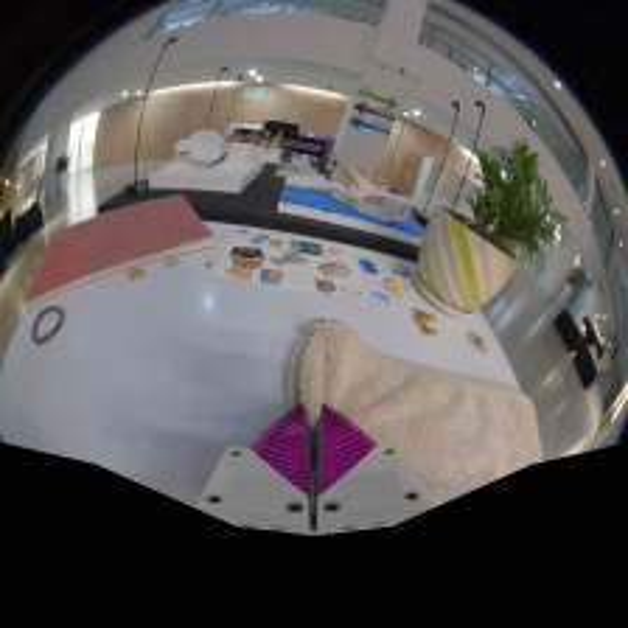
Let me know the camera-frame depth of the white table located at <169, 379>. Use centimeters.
approximately 18.9 cm

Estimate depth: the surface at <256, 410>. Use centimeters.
approximately 19.4 cm

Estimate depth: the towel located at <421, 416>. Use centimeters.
approximately 20.4 cm

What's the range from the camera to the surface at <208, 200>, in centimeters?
approximately 56.7 cm

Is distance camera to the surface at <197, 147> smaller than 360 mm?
nope

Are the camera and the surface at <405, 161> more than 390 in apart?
nope

